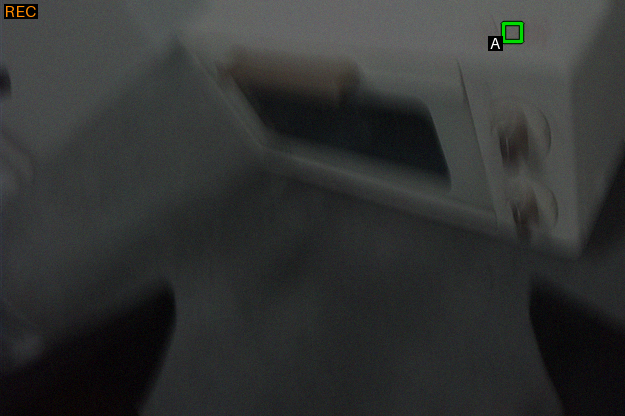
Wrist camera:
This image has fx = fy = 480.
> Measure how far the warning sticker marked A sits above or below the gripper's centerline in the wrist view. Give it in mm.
52 up
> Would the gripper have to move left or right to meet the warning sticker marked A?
right
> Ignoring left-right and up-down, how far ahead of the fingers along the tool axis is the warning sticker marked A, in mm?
187
